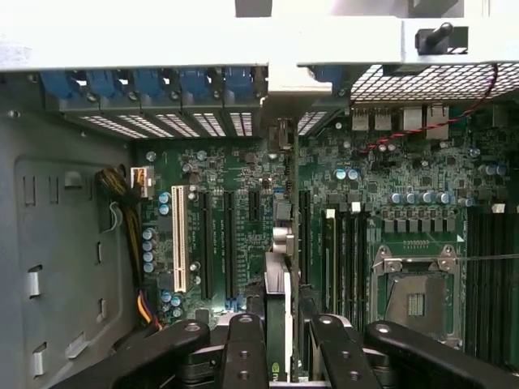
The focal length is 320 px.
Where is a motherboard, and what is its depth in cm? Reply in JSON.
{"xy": [408, 220], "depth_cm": 26.4}
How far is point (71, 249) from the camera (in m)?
0.180
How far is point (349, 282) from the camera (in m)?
0.267
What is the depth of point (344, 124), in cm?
25.7
